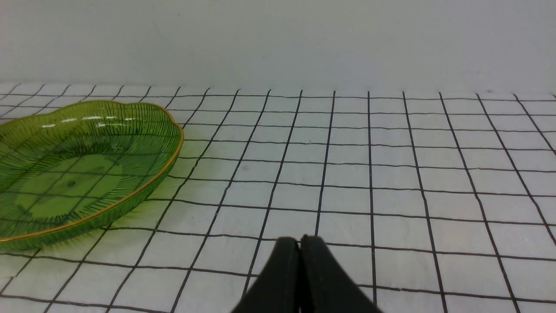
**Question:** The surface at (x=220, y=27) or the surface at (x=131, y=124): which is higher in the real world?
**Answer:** It's the surface at (x=220, y=27).

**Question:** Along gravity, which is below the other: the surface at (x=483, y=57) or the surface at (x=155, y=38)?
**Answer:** It's the surface at (x=483, y=57).

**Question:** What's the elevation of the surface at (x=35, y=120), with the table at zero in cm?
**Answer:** It's 3 cm up.

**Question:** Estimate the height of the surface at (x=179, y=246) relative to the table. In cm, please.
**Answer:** Its height is 0 cm.

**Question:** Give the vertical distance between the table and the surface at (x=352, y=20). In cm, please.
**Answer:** Its height is 10 cm.

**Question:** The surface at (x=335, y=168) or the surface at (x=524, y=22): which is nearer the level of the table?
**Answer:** It's the surface at (x=335, y=168).

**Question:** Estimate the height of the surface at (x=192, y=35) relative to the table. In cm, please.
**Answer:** It's 8 cm up.

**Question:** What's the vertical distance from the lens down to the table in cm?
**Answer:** It's 25 cm up.

